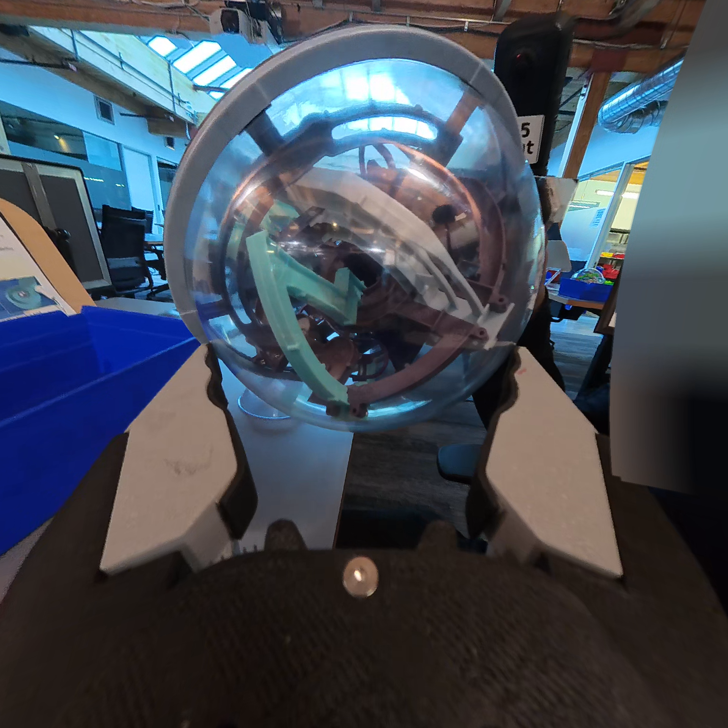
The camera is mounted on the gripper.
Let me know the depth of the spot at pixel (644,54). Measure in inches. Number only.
124.2
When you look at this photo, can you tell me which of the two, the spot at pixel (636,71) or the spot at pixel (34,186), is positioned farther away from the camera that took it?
spot at pixel (636,71)
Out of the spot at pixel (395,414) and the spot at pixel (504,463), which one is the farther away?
spot at pixel (395,414)
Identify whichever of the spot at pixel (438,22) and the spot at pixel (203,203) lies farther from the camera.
spot at pixel (438,22)
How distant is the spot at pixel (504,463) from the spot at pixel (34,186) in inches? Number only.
44.8
